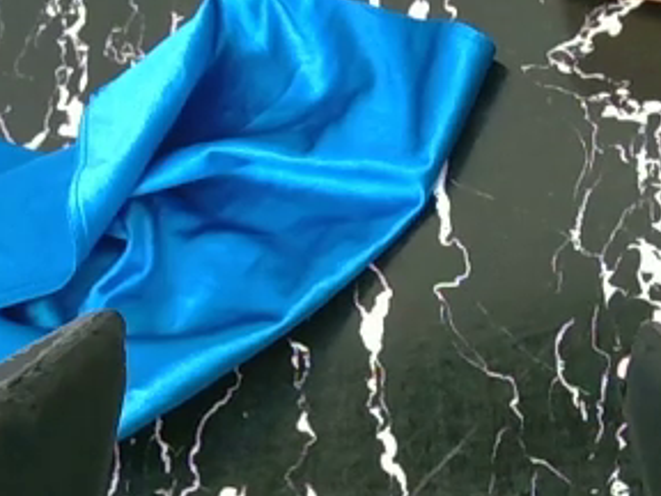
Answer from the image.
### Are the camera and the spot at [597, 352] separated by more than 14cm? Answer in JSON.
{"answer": true}

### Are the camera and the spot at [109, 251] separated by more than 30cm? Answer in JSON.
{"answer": true}

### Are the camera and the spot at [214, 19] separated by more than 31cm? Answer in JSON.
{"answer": true}

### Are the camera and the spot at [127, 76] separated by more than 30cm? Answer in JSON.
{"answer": true}

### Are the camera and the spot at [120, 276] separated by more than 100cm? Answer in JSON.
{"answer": false}

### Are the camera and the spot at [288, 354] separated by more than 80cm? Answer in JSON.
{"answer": false}

